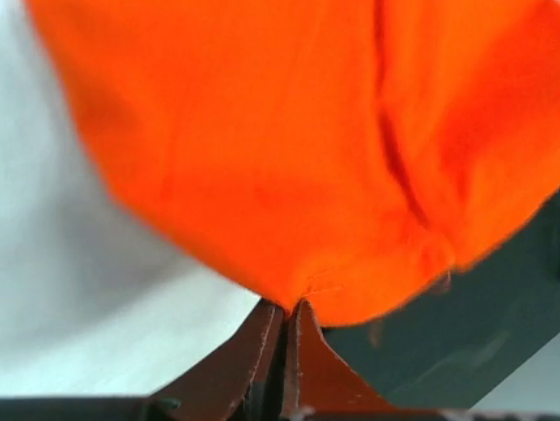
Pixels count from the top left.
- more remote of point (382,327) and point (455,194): point (382,327)
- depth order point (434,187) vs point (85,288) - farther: point (434,187)
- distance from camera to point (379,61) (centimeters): 20
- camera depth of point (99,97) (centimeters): 15
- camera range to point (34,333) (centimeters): 16
